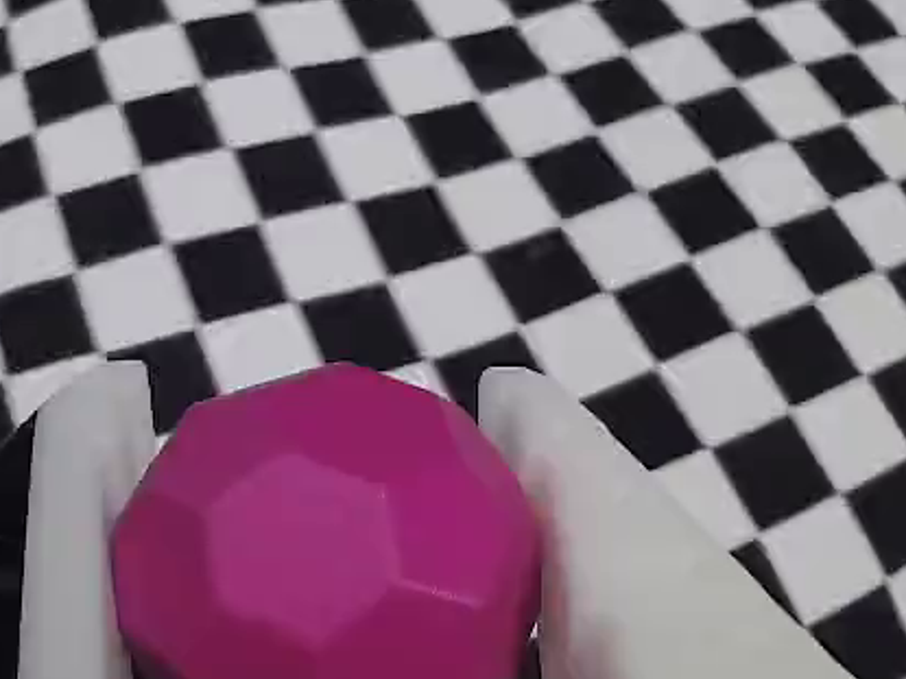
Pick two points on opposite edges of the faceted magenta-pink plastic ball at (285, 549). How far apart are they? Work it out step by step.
Real size ≈ 3.3 cm
Endpoints: (112, 549), (538, 549)
Size in the image = 538 - 112 = 426 px
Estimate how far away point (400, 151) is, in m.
0.26
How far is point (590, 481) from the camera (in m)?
0.09
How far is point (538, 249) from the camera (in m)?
0.25
